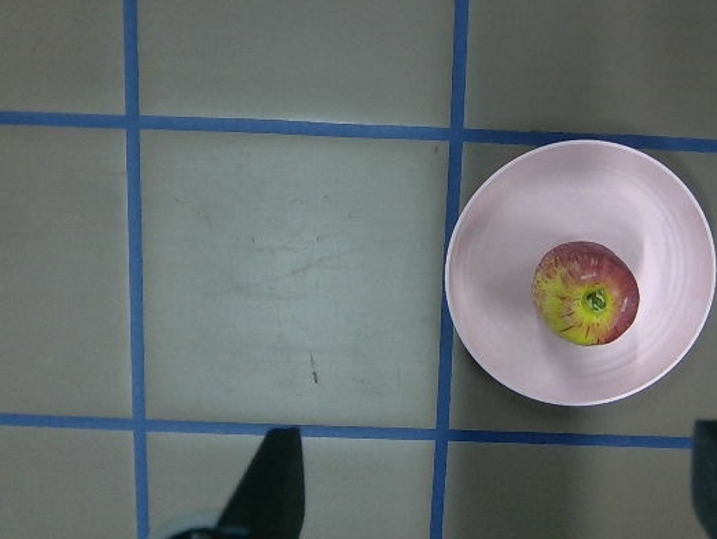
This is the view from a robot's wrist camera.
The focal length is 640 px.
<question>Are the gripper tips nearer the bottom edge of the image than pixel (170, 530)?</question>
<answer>No.</answer>
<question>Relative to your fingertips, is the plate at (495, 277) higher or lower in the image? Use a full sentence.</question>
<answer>The plate at (495, 277) is higher in the image.</answer>
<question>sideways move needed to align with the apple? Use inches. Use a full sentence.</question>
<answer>Centering the tool tip on the apple calls for a sideways translation of 3.2in to the right.</answer>
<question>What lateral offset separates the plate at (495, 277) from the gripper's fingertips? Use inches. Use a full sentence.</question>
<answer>The side offset from the fingertips to the plate works out to 1.1in to the right.</answer>
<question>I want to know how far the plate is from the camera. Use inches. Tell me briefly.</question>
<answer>The z-distance from the camera to the plate is 19.3in.</answer>
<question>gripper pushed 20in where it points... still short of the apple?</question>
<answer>no</answer>
